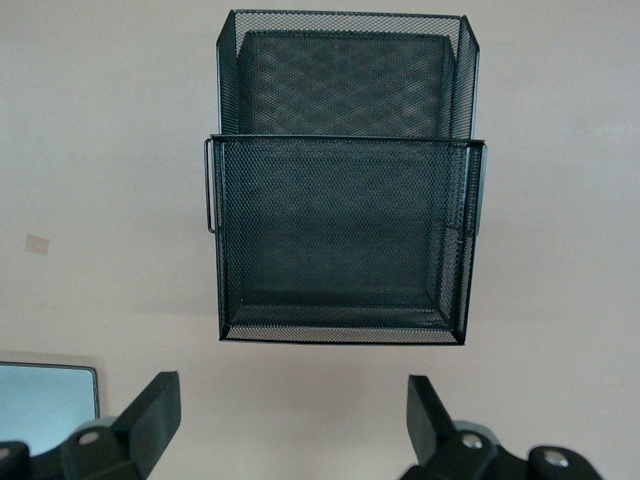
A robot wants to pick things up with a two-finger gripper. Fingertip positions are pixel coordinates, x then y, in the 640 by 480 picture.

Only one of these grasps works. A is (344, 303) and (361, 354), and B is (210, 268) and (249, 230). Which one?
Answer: A

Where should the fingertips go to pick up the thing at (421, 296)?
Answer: [[362, 154], [364, 126]]

